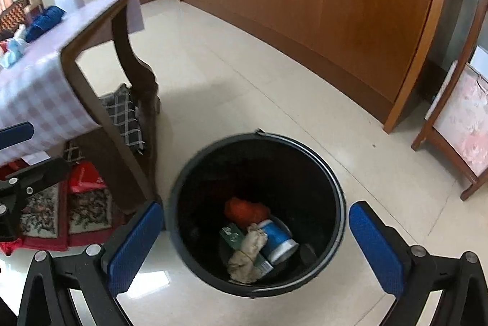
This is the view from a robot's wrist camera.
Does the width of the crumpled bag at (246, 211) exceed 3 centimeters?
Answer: Yes.
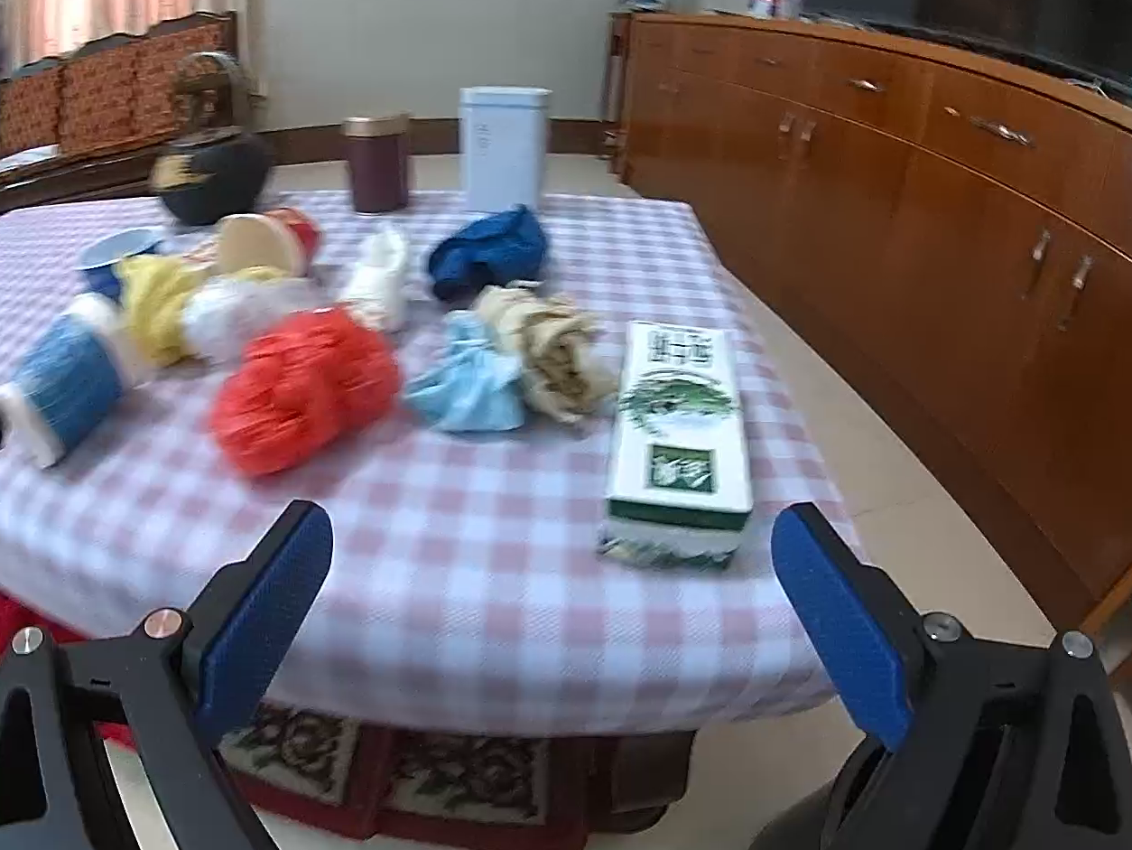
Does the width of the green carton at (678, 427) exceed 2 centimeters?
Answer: Yes.
